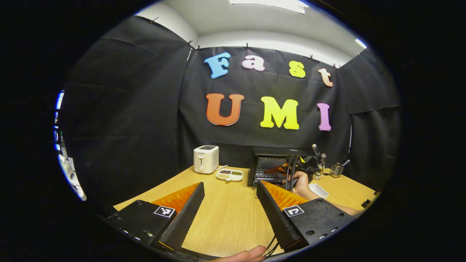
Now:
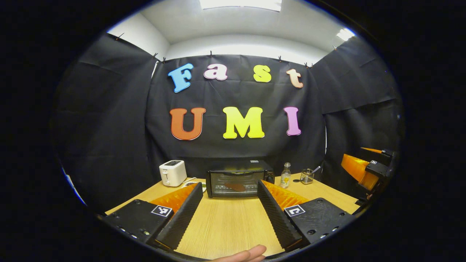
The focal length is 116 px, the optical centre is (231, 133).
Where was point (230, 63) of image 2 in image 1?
[267, 56]
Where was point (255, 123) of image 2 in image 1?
[291, 115]
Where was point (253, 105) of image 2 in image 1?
[289, 97]
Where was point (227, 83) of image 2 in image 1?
[265, 75]
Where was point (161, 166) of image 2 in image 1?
[196, 150]
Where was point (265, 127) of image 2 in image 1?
[300, 120]
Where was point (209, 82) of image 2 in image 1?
[247, 72]
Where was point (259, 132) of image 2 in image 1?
[294, 124]
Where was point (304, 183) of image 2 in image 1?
[333, 177]
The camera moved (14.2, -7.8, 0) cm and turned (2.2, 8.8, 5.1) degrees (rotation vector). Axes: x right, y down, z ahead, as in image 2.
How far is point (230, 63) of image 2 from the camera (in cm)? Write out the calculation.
In image 1: (267, 56)
Lens distortion: too large to triangulate
Depth by eye ≈ 92.6 cm
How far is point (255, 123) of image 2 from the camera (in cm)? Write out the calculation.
In image 1: (291, 115)
Lens distortion: too large to triangulate
Depth by eye ≈ 89.9 cm
